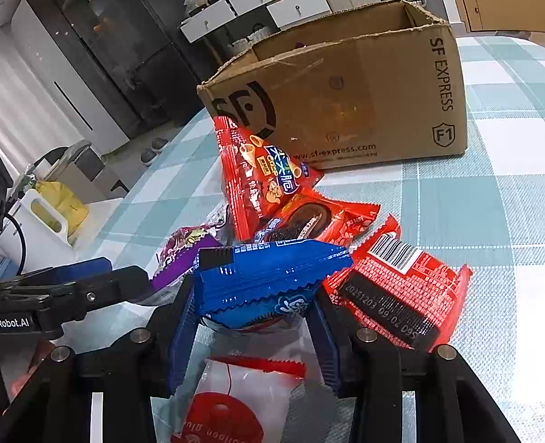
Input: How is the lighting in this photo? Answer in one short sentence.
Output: The scene is brightly and evenly lit.
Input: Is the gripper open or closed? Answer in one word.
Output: Closed
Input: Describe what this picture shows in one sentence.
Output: A black gripper holds a shiny blue packet above several mostly red packets on a checked cloth, with an open cardboard box behind them.
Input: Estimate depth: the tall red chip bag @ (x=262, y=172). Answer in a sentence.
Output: Seen from the camera, the tall red chip bag @ (x=262, y=172) lies at a depth of 21.1 centimeters.
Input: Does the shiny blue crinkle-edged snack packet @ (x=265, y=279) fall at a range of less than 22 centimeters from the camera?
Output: yes
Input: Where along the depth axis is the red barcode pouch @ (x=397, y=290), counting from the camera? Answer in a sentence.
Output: In camera coordinates, the red barcode pouch @ (x=397, y=290) has a depth of 12.8 centimeters.
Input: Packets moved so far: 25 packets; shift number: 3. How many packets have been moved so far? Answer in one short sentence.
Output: So far, 25 packets have been moved.
